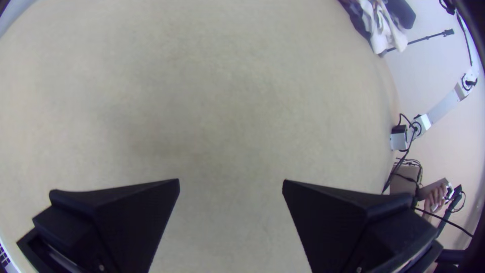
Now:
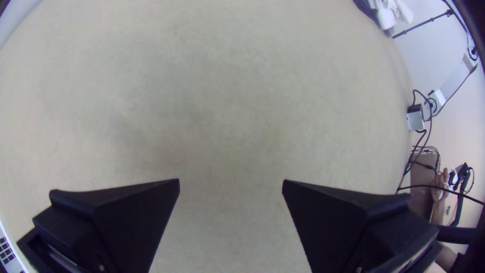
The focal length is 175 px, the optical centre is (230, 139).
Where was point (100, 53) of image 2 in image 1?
[97, 82]
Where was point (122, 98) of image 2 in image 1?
[123, 136]
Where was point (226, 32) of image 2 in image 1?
[226, 66]
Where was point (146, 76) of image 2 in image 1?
[147, 114]
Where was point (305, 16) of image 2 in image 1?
[303, 45]
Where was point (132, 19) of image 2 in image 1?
[130, 44]
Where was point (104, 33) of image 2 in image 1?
[100, 56]
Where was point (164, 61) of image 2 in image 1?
[165, 99]
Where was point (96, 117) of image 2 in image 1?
[99, 153]
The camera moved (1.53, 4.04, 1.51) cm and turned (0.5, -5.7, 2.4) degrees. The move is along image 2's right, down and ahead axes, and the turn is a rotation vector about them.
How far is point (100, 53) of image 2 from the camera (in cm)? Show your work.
Match in image 1: (97, 82)
Lens distortion: too large to triangulate
Depth ~ 13.2 cm
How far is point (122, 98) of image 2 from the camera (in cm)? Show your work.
Match in image 1: (123, 136)
Lens distortion: too large to triangulate
Depth ~ 13.8 cm
